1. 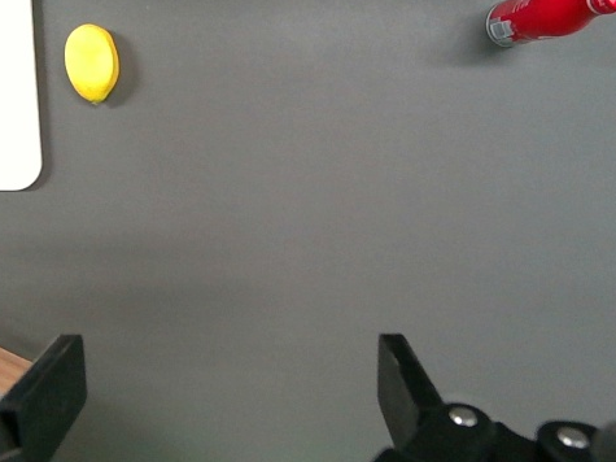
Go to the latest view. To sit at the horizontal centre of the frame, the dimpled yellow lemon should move right.
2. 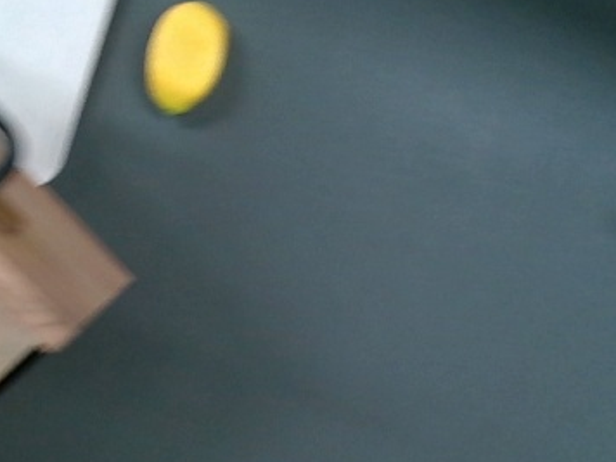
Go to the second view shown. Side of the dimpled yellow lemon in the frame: left.
